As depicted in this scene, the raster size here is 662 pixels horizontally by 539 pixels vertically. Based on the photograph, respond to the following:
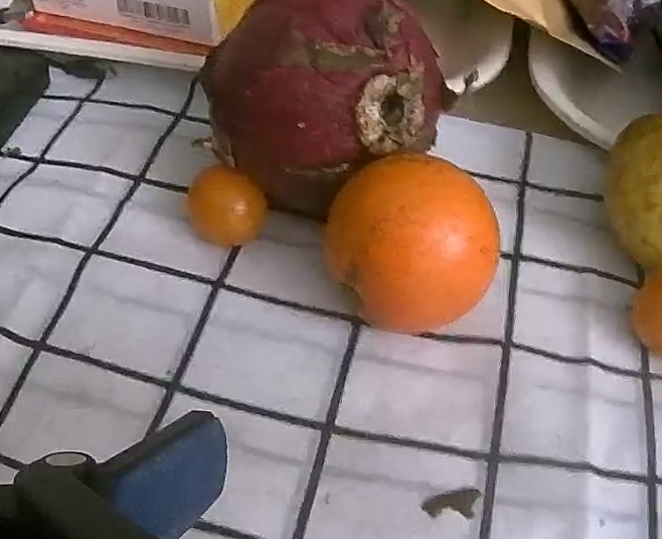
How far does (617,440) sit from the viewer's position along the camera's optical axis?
0.204 meters

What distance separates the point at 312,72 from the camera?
0.214 metres

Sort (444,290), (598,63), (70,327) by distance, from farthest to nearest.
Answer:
(598,63)
(70,327)
(444,290)

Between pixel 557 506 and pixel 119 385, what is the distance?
0.425 ft

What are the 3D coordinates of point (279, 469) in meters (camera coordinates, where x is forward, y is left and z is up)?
(0.201, 0.015, -0.054)

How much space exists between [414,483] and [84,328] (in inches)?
4.39

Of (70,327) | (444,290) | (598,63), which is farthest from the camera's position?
(598,63)

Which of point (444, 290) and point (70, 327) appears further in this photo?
point (70, 327)

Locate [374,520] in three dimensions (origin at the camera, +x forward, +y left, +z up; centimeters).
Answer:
(19.1, -1.0, -6.6)

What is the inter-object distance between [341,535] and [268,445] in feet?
0.109

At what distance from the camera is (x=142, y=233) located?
25.7cm

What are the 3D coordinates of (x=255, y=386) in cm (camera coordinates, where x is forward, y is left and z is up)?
(21.8, 2.3, -3.4)

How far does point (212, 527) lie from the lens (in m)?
0.188

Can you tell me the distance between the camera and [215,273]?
9.70 inches

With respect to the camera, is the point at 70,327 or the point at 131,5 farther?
the point at 131,5

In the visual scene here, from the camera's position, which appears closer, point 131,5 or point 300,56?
point 300,56

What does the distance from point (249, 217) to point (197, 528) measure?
100mm

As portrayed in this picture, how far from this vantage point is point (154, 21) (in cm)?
32.2

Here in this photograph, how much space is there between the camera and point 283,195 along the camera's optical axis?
0.779 ft

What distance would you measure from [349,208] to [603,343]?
9.2 cm

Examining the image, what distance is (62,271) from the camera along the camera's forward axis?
0.244 meters

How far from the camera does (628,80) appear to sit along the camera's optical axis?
299 mm

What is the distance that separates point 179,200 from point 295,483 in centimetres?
11.6
